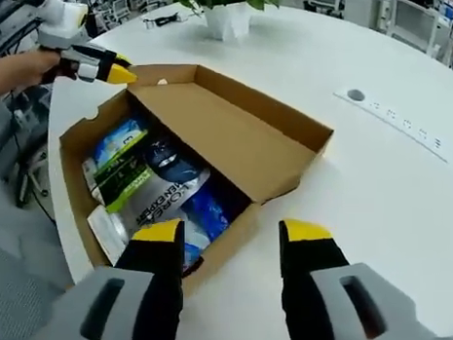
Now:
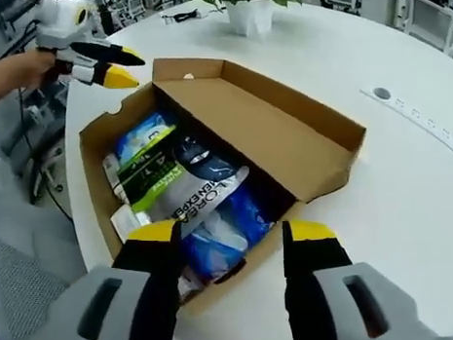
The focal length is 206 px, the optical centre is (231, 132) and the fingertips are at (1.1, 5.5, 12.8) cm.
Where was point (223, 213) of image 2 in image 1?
[190, 214]
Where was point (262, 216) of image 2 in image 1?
[226, 217]
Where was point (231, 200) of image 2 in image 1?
[193, 201]
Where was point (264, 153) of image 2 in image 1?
[227, 157]
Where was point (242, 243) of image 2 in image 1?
[204, 241]
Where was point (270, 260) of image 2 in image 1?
[236, 258]
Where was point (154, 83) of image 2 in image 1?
[128, 89]
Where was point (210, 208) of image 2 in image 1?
[174, 209]
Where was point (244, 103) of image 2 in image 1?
[213, 108]
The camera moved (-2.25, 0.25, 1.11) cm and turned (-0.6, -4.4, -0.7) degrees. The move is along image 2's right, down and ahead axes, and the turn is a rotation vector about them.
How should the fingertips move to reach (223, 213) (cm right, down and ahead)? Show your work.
Same point in image 1: (190, 214)
Lens distortion: too large to triangulate
Estimated depth ~ 17.8 cm
Right of the camera ~ -0.7 cm
Down from the camera ~ 7.5 cm
From the fingertips = (right, down, depth) - fingertips = (-0.7, 7.5, 17.8) - (1.1, 5.5, 12.8) = (-1.8, 2.0, 5.0) cm
Between the fingers? no
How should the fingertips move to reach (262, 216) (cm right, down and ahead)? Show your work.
Same point in image 1: (226, 217)
Lens distortion: too large to triangulate
Estimated depth ~ 18.4 cm
Right of the camera ~ 3.0 cm
Down from the camera ~ 8.1 cm
From the fingertips = (right, down, depth) - fingertips = (3.0, 8.1, 18.4) - (1.1, 5.5, 12.8) = (1.9, 2.6, 5.6) cm
Between the fingers? no
